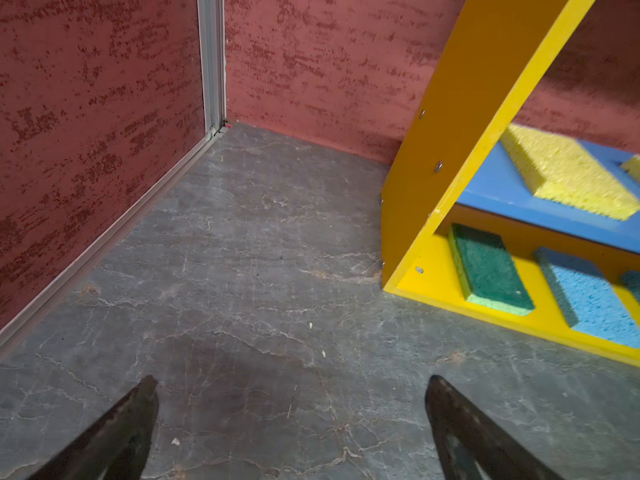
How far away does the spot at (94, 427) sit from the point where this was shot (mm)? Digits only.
66
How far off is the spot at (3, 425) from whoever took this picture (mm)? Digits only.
169
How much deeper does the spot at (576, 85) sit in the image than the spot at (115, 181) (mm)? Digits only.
111
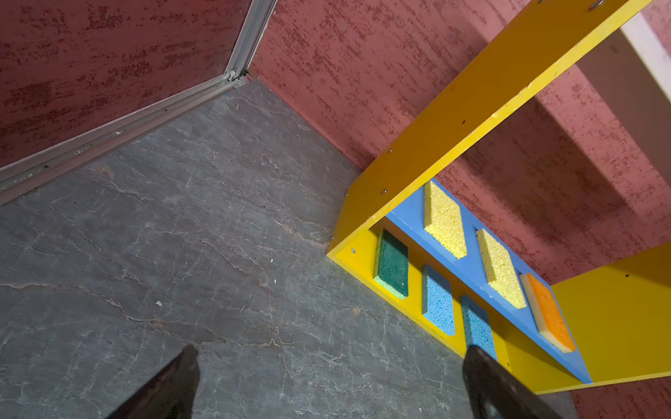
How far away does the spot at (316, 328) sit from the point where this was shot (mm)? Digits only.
369
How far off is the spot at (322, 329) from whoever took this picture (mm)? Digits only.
374
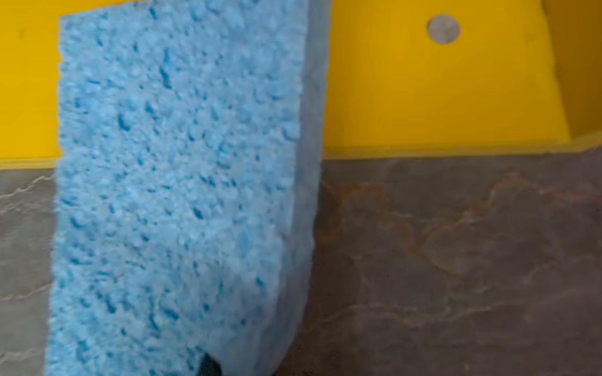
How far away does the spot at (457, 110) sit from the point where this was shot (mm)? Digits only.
119
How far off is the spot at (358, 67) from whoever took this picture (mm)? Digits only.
118
